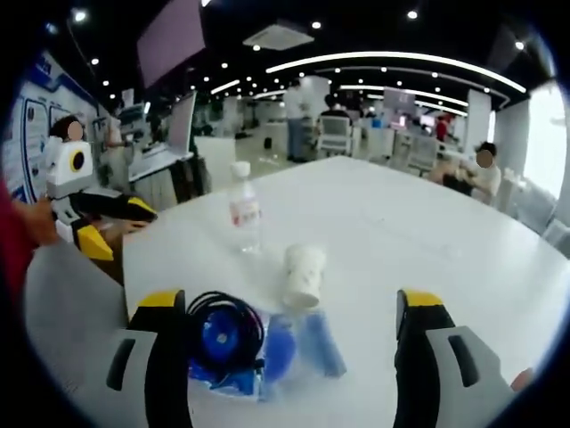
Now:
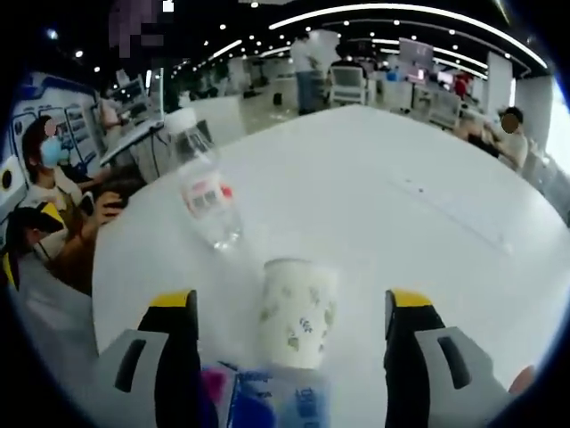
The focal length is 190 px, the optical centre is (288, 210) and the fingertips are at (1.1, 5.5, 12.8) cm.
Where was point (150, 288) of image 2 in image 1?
[182, 278]
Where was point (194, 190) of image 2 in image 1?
[245, 209]
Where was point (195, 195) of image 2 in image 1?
[245, 213]
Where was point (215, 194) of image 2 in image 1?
[255, 214]
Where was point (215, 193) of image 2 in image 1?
[256, 213]
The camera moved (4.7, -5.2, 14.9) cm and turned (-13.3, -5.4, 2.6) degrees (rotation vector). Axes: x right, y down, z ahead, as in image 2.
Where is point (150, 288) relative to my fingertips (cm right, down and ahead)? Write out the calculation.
Match in image 1: (182, 278)
Lens distortion: too large to triangulate
Estimated depth ≈ 19.3 cm
Right of the camera ≈ -18.9 cm
Down from the camera ≈ 10.7 cm
From the fingertips = (right, down, depth) − fingertips = (-18.9, 10.7, 19.3) − (1.1, 5.5, 12.8) = (-20.0, 5.2, 6.5) cm
Between the fingers? no
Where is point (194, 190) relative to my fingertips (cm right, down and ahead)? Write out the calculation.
Match in image 1: (245, 209)
Lens distortion: too large to triangulate
Estimated depth ≈ 17.3 cm
Right of the camera ≈ -9.4 cm
Down from the camera ≈ -2.0 cm
From the fingertips = (right, down, depth) − fingertips = (-9.4, -2.0, 17.3) − (1.1, 5.5, 12.8) = (-10.5, -7.5, 4.5) cm
Between the fingers? no
